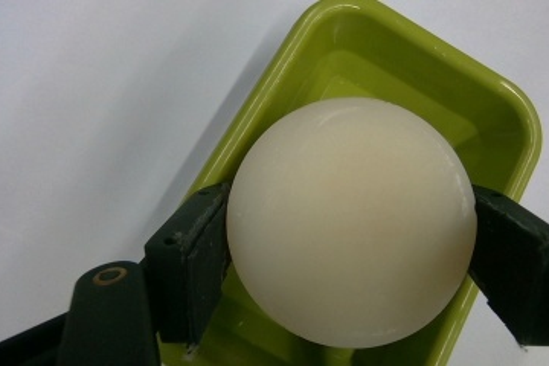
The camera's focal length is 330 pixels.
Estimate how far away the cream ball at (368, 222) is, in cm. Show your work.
Physical span ≈ 6.0 cm
Edge pixels: (227, 222), (475, 222)
Span in the image = 475 - 227 = 248 px
Distance from the camera = focal length · physical span / span in the image = 330 · 6.0 / 248 = 8.0 cm
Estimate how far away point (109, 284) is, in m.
0.061
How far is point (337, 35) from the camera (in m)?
0.116
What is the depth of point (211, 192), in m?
0.083
